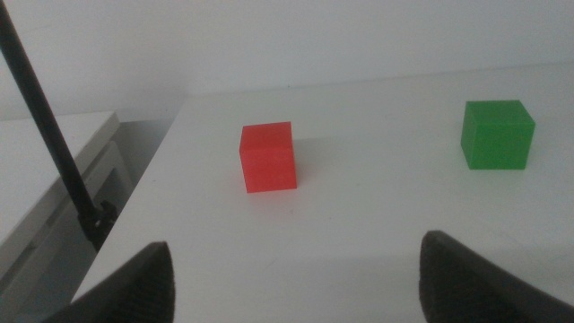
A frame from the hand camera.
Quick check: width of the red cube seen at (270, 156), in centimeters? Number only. 5.3
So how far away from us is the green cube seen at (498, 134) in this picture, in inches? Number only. 15.2
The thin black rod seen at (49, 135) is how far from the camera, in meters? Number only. 0.425
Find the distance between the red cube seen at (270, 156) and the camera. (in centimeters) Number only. 39.7
